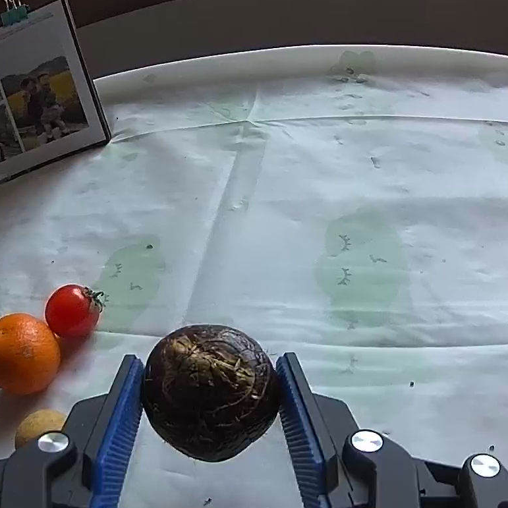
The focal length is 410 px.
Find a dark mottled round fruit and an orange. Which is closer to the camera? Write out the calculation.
Dark mottled round fruit: pixel (211, 387), depth ≈ 10.5 cm
Orange: pixel (21, 348), depth ≈ 16.4 cm
Compare the depths: 10.5 < 16.4
Answer: dark mottled round fruit
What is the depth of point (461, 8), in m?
0.446
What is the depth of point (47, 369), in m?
0.170
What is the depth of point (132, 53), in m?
0.648
